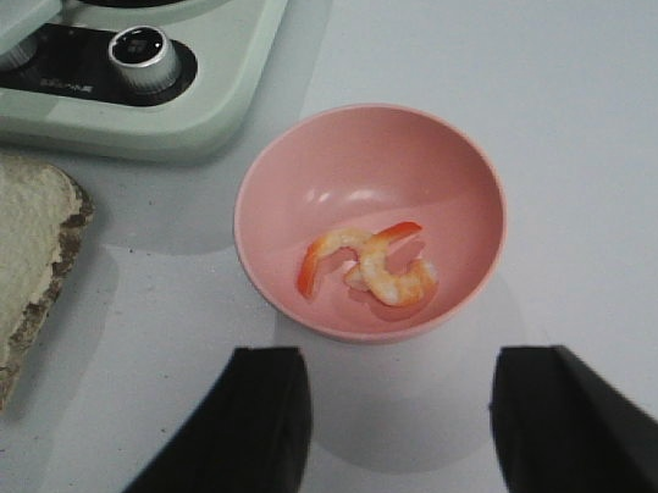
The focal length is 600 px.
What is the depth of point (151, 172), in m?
0.377
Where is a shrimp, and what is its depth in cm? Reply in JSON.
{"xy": [337, 238], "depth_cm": 33.7}
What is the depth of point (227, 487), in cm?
7.9
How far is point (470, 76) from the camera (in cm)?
41.5
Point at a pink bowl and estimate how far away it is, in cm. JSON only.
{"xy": [372, 165], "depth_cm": 34.2}
